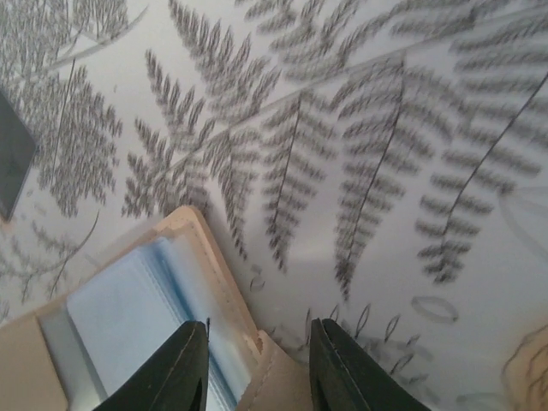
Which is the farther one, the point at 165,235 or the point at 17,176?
the point at 17,176

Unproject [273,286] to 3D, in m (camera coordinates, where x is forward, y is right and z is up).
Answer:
(0.102, 0.000, -0.022)

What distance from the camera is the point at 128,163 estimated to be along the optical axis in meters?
0.123

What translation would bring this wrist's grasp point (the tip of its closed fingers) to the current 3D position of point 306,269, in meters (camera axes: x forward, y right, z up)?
(0.001, 0.011, 0.018)

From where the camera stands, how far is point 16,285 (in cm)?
17.7

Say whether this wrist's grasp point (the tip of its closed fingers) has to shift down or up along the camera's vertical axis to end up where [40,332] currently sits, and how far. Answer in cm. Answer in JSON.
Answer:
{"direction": "down", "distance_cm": 1.8}

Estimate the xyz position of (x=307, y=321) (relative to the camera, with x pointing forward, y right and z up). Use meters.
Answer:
(0.098, 0.009, -0.031)

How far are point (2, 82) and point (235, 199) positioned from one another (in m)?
0.130

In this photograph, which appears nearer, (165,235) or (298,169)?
(298,169)

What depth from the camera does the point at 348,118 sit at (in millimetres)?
85

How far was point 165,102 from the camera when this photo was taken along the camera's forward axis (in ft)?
0.361

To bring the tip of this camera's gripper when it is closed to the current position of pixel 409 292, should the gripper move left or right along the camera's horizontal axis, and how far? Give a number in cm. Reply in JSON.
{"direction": "right", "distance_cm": 3.3}

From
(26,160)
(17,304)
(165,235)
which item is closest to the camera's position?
(165,235)

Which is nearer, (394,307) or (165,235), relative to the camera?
(394,307)

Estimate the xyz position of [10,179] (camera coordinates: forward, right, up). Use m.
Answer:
(0.163, -0.122, 0.012)

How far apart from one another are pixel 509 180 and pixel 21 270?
19.8 cm

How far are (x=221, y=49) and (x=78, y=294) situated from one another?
104 mm

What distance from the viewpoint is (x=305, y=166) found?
92 millimetres

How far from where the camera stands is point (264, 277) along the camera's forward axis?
0.103 metres

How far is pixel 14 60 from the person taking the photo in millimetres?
146

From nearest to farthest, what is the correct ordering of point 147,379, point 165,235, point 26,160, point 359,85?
point 147,379, point 359,85, point 165,235, point 26,160

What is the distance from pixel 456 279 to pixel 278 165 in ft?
0.158

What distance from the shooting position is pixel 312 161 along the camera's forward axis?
0.090 metres

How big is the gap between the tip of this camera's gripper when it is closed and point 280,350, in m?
0.009

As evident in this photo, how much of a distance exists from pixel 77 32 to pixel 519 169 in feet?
0.450

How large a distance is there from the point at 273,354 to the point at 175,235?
0.148ft

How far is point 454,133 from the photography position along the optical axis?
0.075m
